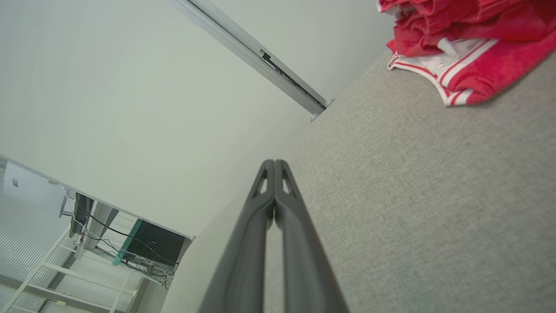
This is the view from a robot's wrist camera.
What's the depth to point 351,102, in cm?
34.2 centimetres
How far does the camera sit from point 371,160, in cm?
23.0 centimetres
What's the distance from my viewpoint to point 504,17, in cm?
15.1 centimetres
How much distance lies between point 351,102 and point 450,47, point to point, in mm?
158 millimetres
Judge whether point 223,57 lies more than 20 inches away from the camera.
yep
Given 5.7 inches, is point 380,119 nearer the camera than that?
nope
